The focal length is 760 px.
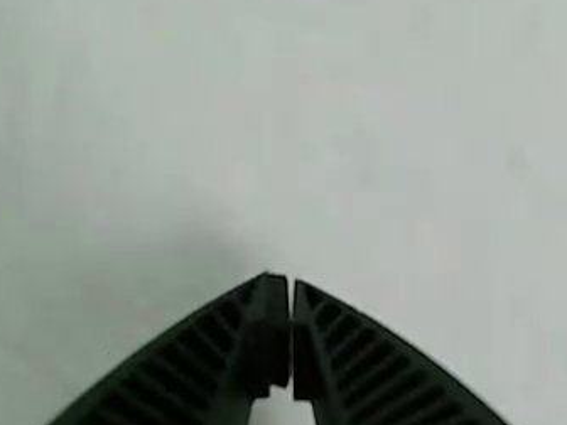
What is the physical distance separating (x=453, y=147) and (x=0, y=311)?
0.095 m

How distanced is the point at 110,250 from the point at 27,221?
1.8 centimetres

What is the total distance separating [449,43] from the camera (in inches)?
5.82

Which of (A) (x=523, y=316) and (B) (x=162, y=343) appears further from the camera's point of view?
(A) (x=523, y=316)

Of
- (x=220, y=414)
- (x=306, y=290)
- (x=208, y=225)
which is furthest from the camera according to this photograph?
(x=208, y=225)

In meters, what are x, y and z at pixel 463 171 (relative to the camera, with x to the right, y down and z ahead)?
(0.035, -0.008, 0.145)

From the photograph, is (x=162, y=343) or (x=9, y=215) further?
(x=9, y=215)

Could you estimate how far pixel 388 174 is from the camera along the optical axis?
0.481 feet

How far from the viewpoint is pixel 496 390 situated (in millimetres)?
140

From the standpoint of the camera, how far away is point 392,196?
0.146 metres

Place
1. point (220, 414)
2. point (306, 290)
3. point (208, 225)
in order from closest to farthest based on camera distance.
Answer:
1. point (220, 414)
2. point (306, 290)
3. point (208, 225)

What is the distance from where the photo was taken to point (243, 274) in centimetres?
14.9

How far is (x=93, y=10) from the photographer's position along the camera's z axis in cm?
16.0

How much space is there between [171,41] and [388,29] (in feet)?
0.145

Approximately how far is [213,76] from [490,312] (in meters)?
0.071

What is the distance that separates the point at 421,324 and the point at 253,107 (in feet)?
0.176

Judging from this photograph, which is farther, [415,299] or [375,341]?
[415,299]

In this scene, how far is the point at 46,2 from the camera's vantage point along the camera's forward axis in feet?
0.529

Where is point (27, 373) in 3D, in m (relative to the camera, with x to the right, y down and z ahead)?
(-0.050, 0.031, 0.153)

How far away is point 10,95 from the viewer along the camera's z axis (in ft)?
0.525

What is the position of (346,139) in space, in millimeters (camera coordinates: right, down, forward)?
(12, -14, 149)

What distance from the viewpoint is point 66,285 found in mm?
154

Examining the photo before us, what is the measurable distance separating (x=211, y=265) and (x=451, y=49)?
63mm
